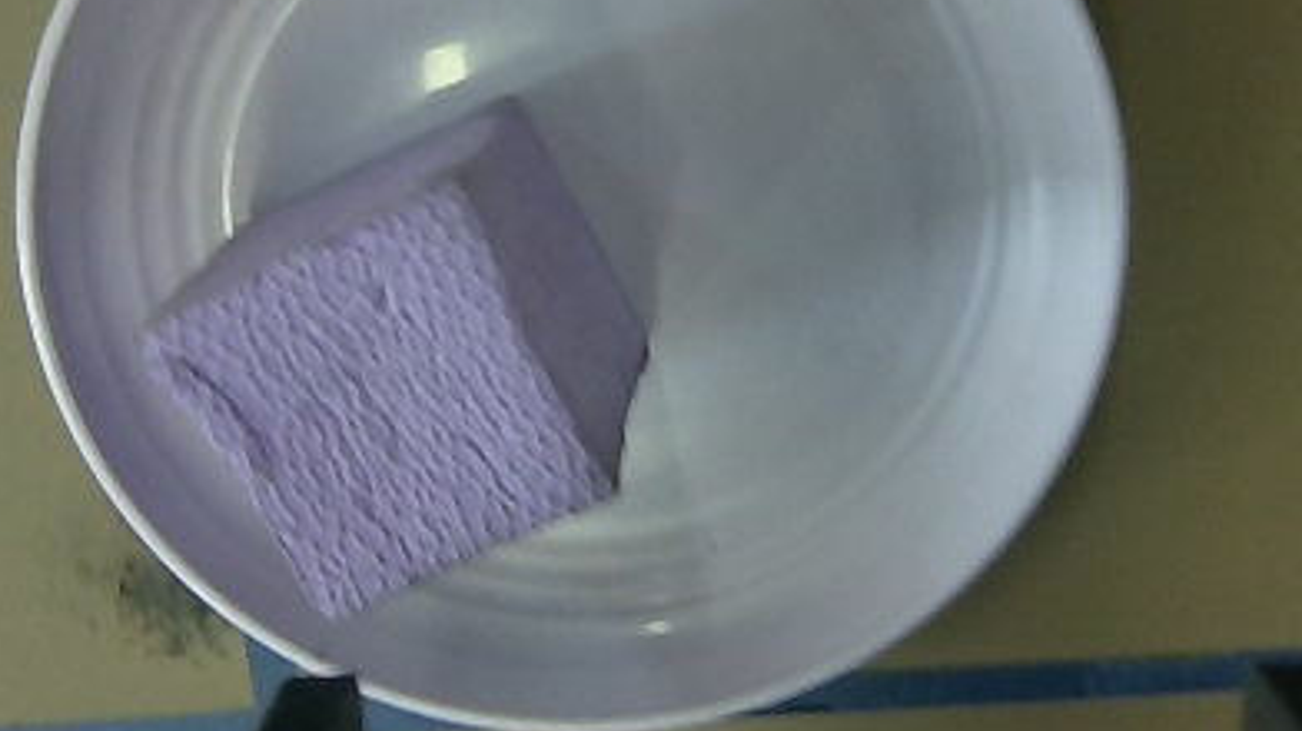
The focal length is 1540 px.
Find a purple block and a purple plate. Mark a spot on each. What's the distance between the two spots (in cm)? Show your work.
Purple block: at (400, 390), depth ≈ 22.5 cm
Purple plate: at (928, 28), depth ≈ 28.6 cm
Difference across the image ≈ 10.5 cm
Depth difference = 28.6 − 22.5 = 6.1 cm
Distance = √(difference across the image² + depth difference²) = √(10.5² + 6.1²) = 12.1 cm
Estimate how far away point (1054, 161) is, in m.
0.283
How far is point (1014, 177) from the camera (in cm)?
29.0
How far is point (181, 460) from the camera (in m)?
0.299
